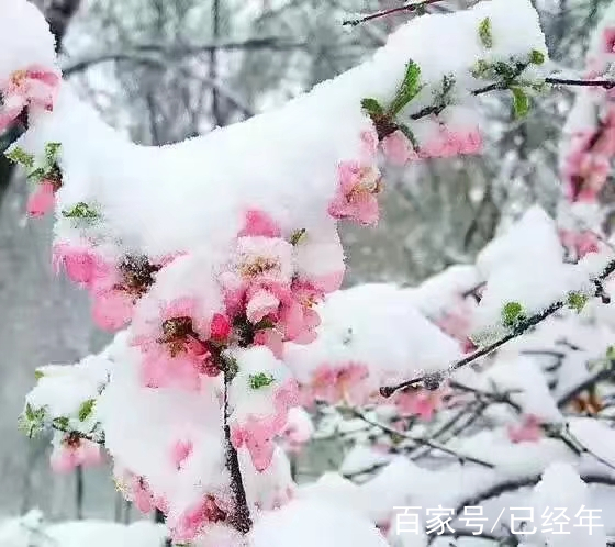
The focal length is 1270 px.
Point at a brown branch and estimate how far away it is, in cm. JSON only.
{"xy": [234, 465], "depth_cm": 49.4}
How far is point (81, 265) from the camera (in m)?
0.484
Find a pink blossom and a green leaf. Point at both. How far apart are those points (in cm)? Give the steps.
Pink blossom: pixel (176, 347), depth ≈ 47.4 cm
Green leaf: pixel (406, 88), depth ≈ 50.6 cm
Difference across the image ≈ 13.5 cm
Depth difference = 50.6 - 47.4 = 3.2 cm
Total distance = sqrt(difference across the image^2 + depth difference^2) = sqrt(13.5^2 + 3.2^2) = 13.9 cm
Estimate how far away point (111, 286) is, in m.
0.484
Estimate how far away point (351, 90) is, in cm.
52.3
